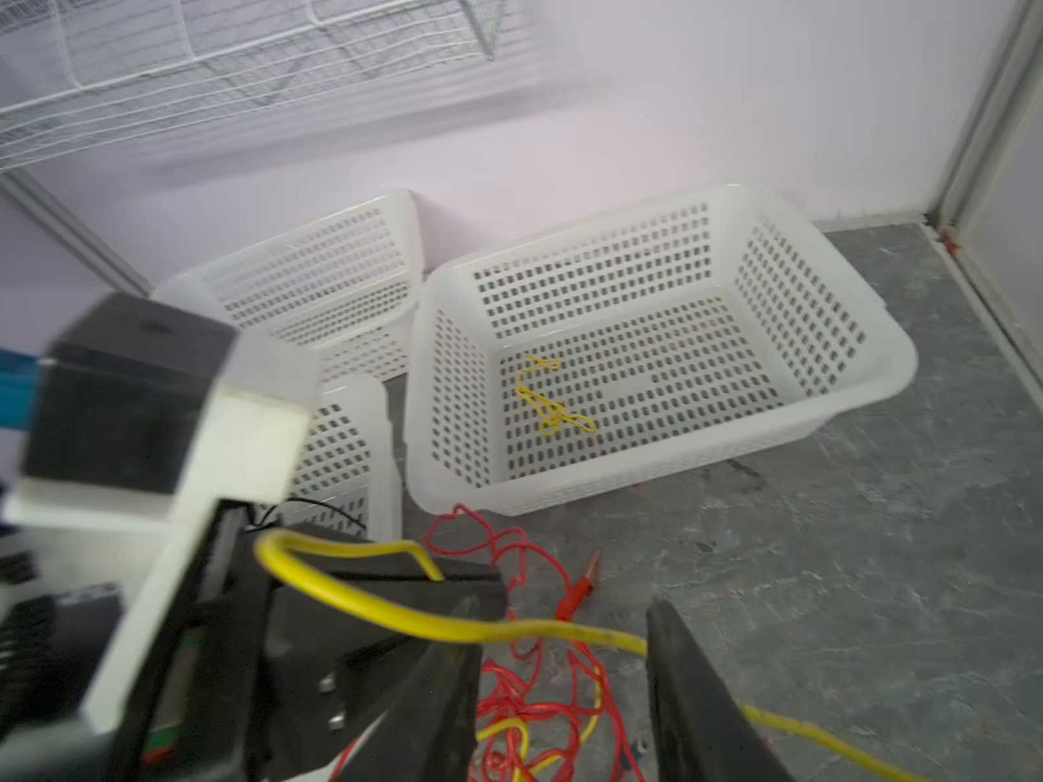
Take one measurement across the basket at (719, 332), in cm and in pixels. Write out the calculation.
Physical size ≈ 35.0 cm
Edge pixels: (406, 405), (864, 282)
Size in the image = sqrt((864 - 406)^2 + (405 - 282)^2) = 474 px
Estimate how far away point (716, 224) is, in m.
0.449
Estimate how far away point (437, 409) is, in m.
0.357
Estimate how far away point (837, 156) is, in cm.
49.7
